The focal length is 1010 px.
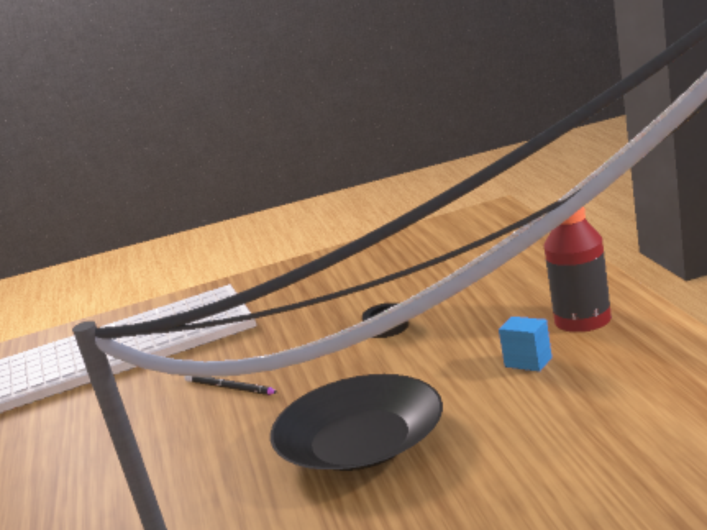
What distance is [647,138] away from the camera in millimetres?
589

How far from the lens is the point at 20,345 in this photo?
51.74 inches

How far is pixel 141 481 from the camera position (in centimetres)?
66.3

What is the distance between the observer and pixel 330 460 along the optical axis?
2.942 feet

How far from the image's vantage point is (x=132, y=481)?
2.169 ft

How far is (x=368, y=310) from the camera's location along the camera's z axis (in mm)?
1139

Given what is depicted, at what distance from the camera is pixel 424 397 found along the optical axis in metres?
0.94

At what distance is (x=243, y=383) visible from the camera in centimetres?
106.1

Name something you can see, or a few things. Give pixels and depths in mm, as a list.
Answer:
- keyboard [43,373]: 1180 mm
- plate [356,422]: 948 mm
- pen [232,384]: 1067 mm
- bottle [578,276]: 1006 mm
